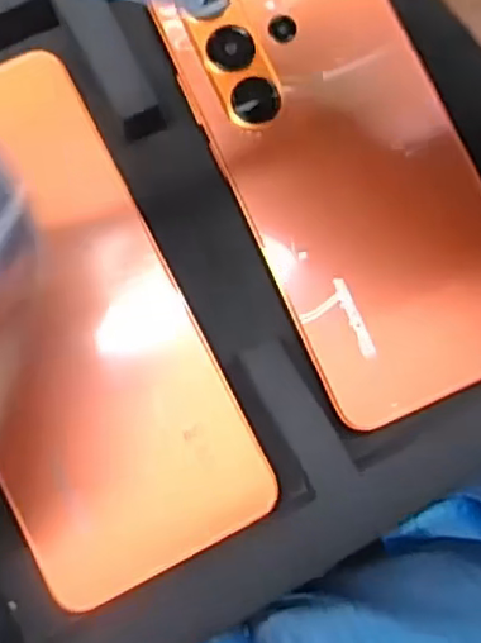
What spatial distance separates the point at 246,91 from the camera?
0.266m

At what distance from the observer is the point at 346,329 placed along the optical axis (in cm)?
26.1

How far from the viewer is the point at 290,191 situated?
266 millimetres

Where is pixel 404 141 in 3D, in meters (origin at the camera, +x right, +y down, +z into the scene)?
(0.055, -0.061, 0.268)

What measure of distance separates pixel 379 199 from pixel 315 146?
1.10 inches

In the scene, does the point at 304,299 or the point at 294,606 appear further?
the point at 294,606

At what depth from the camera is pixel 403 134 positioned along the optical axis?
26.8 cm

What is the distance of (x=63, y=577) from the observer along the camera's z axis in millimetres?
246

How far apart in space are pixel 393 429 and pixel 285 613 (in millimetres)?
106

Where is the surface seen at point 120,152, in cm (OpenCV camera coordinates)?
(-4.1, -5.7, 26.6)

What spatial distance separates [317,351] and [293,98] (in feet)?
0.284

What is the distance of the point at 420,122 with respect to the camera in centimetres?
26.9

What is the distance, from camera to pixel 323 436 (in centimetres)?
24.5

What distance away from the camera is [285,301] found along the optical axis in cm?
26.1

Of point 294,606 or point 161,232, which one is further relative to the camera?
point 294,606

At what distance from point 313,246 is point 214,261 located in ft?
0.109

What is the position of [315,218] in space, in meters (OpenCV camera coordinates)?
(0.025, -0.035, 0.266)

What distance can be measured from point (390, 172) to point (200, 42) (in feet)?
0.256

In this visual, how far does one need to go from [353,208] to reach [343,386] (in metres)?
0.060

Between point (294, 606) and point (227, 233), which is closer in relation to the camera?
point (227, 233)

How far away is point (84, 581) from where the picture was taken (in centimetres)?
24.7
